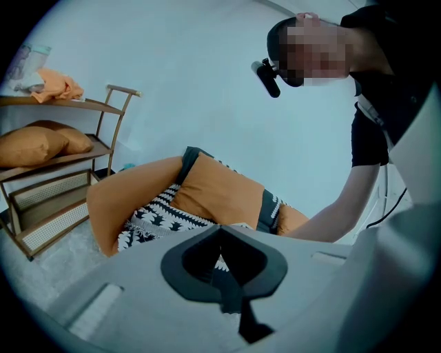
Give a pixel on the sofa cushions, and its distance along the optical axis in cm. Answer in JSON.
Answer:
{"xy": [221, 190], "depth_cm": 56.5}

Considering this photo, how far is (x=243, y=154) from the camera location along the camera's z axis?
79.2 cm

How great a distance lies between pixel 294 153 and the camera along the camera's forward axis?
78.6cm

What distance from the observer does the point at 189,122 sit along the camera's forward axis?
0.722 meters

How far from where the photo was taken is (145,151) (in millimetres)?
767

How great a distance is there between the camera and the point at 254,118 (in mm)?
717

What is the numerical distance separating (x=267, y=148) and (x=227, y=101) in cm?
47.7

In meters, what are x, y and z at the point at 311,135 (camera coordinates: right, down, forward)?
(0.831, -0.363, 0.739)

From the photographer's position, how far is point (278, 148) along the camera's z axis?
77.9cm

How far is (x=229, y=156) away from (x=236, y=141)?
5.13 inches

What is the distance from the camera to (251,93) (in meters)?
0.661

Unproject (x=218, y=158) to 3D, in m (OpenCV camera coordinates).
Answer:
(-0.024, -0.126, 0.801)

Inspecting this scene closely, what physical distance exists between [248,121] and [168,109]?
2.082ft

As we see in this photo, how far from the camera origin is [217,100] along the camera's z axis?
2.223 feet

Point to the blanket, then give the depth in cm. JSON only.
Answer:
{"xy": [159, 214], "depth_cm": 39.1}

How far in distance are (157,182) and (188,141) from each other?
1.477 feet

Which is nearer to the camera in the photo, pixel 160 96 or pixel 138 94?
pixel 138 94

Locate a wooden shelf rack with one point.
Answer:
(62, 172)

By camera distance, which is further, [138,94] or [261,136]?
[261,136]
